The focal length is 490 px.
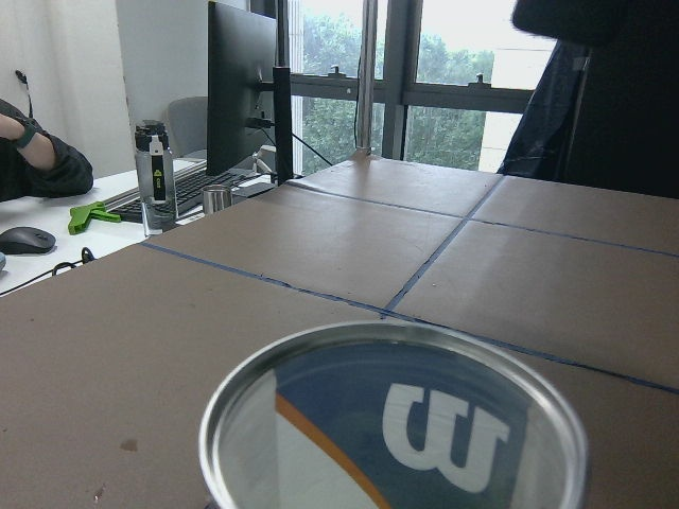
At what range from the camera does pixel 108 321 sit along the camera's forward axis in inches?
20.82

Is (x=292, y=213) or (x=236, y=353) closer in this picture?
(x=236, y=353)

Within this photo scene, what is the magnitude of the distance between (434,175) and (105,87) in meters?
1.69

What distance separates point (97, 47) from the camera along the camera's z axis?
2.12 m

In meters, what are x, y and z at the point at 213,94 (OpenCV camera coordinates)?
(-0.238, -0.307, 0.932)

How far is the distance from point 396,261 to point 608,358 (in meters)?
0.30

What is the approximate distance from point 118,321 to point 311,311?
0.21 meters

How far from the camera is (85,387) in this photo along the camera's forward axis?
1.407ft

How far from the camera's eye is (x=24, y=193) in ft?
4.08

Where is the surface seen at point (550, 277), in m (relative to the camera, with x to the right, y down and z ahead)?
(0.289, 0.028, 0.679)

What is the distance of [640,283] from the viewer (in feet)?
2.21

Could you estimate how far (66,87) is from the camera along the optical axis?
7.422 feet

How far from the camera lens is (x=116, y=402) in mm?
413

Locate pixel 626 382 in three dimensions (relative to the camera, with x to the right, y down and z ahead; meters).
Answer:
(0.270, 0.118, 0.464)

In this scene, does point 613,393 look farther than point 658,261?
No

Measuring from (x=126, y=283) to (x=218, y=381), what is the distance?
243mm

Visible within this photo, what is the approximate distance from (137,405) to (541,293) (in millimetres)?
488

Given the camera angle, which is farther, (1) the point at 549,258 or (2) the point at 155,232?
(2) the point at 155,232

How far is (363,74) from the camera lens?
4.161ft

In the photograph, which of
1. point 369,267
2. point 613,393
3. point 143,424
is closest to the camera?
point 143,424

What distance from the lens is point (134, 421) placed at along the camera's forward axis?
0.39 metres

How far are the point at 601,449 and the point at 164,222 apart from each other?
0.85 m

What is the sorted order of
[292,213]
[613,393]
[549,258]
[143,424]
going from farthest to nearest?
[292,213]
[549,258]
[613,393]
[143,424]
